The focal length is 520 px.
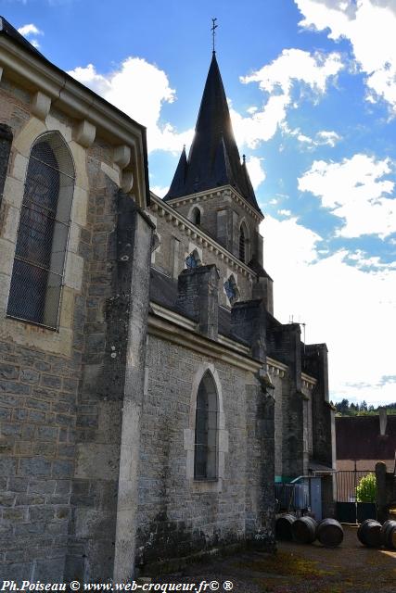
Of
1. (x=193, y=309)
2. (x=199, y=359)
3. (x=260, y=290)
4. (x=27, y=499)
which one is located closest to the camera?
(x=27, y=499)

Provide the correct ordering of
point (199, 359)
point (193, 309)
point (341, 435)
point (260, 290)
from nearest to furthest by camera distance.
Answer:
point (199, 359) → point (193, 309) → point (260, 290) → point (341, 435)

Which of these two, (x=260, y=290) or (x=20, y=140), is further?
(x=260, y=290)

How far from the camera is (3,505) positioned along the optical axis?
5.14 metres

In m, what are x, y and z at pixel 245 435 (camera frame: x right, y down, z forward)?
(1.16, 3.39, 12.73)

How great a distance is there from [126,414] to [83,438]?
21.9 inches

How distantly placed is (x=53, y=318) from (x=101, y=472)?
1.85 metres

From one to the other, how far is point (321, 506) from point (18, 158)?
1902 centimetres

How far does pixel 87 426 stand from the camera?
239 inches

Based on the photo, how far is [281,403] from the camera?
69.7 ft

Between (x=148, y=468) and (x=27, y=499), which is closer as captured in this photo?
(x=27, y=499)

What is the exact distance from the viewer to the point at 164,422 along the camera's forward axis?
9.66 meters

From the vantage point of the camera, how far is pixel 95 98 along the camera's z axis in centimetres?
650

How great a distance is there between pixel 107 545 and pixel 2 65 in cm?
540

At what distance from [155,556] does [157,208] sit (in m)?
14.1

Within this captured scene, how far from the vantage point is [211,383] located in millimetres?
11602

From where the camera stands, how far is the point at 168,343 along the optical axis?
1009 cm

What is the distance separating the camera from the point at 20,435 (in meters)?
5.41

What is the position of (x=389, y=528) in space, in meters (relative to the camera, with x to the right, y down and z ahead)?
(5.62, 6.83, 15.32)

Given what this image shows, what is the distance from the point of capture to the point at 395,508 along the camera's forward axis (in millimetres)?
21406

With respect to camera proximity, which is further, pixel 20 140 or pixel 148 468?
pixel 148 468

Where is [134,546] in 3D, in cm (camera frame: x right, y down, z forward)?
(-75, 292, 608)

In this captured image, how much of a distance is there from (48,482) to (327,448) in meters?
20.8
